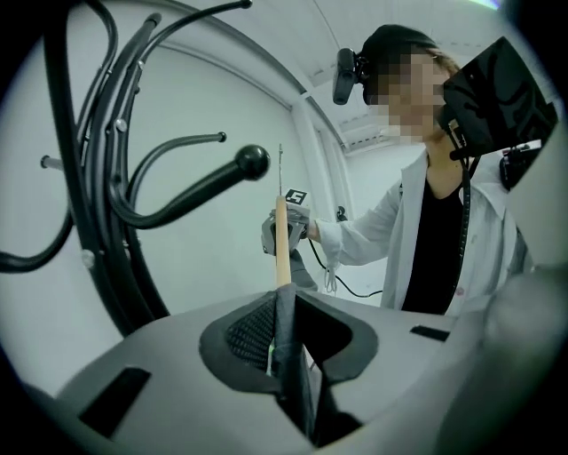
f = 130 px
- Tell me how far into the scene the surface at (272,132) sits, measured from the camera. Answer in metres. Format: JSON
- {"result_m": 1.1}
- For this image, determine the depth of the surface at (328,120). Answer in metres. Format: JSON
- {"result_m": 2.1}
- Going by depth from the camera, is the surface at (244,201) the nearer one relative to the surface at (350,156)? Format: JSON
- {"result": true}
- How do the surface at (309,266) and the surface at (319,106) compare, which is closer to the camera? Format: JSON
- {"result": "surface at (309,266)"}
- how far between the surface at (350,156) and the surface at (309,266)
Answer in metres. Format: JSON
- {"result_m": 3.8}
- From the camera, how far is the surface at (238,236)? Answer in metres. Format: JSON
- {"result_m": 0.7}
